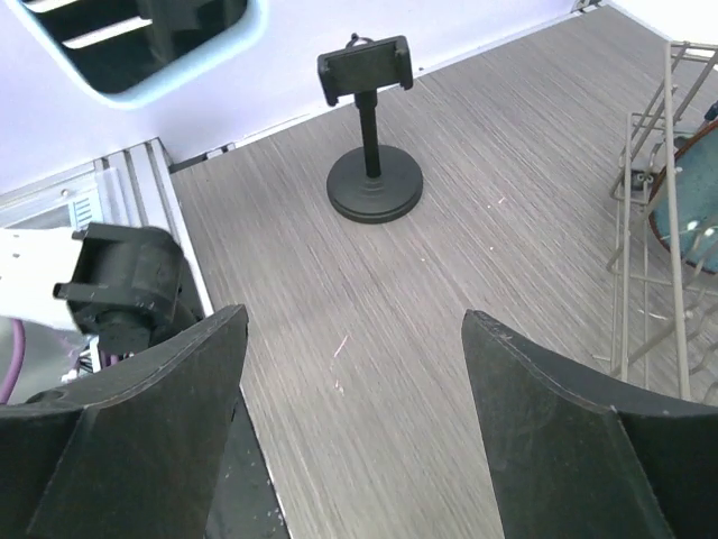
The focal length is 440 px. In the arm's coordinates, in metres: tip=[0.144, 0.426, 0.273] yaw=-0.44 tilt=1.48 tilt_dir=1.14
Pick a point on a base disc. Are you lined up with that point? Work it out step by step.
Base disc: pixel (373, 201)
Where the gripper would land if lowered straight down: (387, 466)
Gap right in the image ≈ -0.006 m
Gap up in the image ≈ 0.268 m
Image right, in the arm's axes = (cos(yaw), sin(yaw)) = (cos(-0.44), sin(-0.44)) = (0.905, -0.426)
Image up, in the arm's axes = (-sin(yaw), cos(yaw)) = (0.426, 0.905)
Move = gap right × image right + gap up × image up = -0.006 × (0.905, -0.426) + 0.268 × (0.426, 0.905) = (0.109, 0.245) m
Goal = tip + move = (0.144, 0.426) + (0.109, 0.245) = (0.253, 0.671) m
Distance to move = √(0.109² + 0.245²) = 0.268 m
Lined up (within 0.02 m)? 0.268 ≥ 0.02, so no
